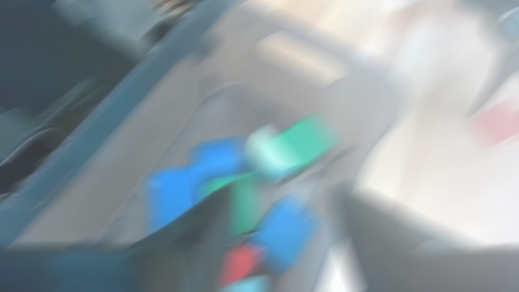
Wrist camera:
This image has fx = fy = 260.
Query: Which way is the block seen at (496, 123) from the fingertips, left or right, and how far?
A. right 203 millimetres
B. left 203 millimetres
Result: A
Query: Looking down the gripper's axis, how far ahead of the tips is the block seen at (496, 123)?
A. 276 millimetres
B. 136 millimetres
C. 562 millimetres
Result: B
